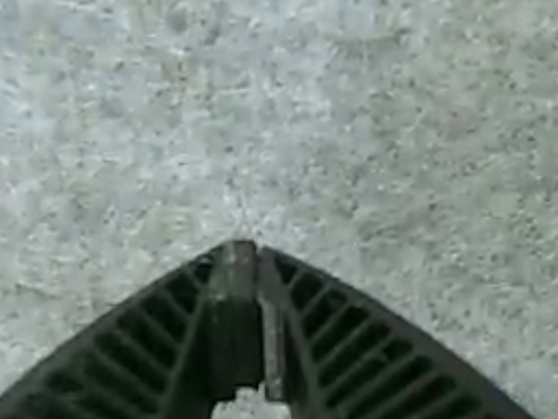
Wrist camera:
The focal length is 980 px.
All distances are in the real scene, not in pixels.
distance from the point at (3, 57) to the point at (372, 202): 0.058 m
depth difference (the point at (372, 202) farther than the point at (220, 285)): 0.036 m
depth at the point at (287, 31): 0.141 m
